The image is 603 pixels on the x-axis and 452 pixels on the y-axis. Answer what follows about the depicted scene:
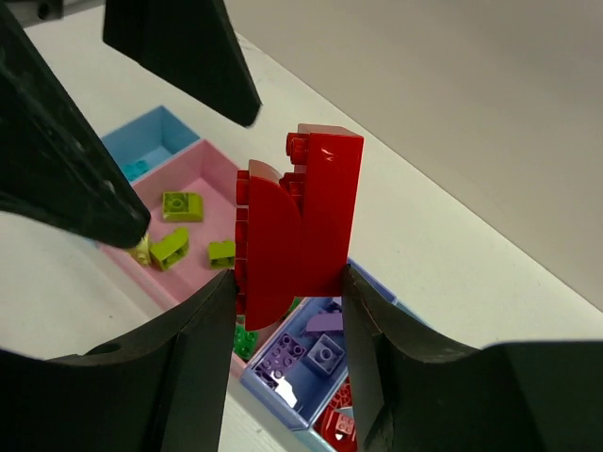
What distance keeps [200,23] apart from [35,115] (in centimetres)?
9.2

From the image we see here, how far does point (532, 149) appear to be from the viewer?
0.481 metres

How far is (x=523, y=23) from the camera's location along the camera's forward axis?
1.330 ft

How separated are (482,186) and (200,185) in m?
0.415

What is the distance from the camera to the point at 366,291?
11.4 centimetres

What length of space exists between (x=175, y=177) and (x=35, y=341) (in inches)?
8.96

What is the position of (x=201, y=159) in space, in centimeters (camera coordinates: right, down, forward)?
(-13.1, -8.9, 47.7)

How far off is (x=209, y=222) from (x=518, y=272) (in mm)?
461

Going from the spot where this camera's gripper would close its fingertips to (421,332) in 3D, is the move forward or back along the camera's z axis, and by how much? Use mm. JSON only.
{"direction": "back", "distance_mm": 67}

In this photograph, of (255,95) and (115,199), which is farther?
(255,95)

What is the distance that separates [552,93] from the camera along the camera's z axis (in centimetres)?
42.9

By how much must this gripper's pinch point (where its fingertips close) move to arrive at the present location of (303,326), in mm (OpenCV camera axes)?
(6, 90, 269)

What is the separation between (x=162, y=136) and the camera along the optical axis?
1.660 ft

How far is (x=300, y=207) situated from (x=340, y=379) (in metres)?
0.264

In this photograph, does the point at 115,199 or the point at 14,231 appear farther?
the point at 14,231

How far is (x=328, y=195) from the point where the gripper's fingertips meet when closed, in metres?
0.037

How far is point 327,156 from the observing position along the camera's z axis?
132 millimetres

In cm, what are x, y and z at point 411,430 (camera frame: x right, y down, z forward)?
(1.8, 3.4, 6.2)

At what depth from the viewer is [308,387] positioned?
15.94 inches

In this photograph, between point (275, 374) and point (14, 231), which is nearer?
point (275, 374)

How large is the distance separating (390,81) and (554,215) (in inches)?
11.86

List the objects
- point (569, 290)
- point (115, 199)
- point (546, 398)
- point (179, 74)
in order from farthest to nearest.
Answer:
point (569, 290) > point (179, 74) > point (115, 199) > point (546, 398)

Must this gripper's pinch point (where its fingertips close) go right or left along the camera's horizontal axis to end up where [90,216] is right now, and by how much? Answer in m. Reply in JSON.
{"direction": "left", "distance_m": 0.047}

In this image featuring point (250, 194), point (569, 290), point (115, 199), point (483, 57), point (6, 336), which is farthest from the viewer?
point (569, 290)

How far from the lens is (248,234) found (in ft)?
0.451

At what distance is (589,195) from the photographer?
472mm

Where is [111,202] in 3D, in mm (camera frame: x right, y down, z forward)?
(-46, -6, 89)
